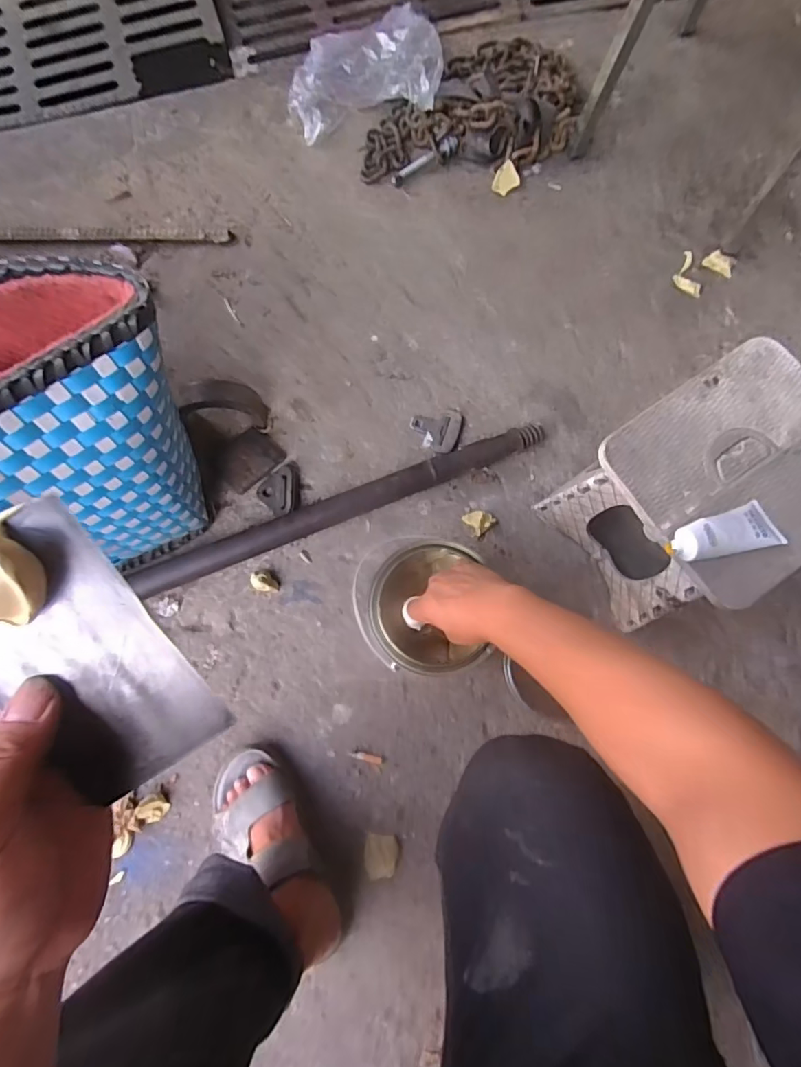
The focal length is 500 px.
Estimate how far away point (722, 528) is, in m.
0.503
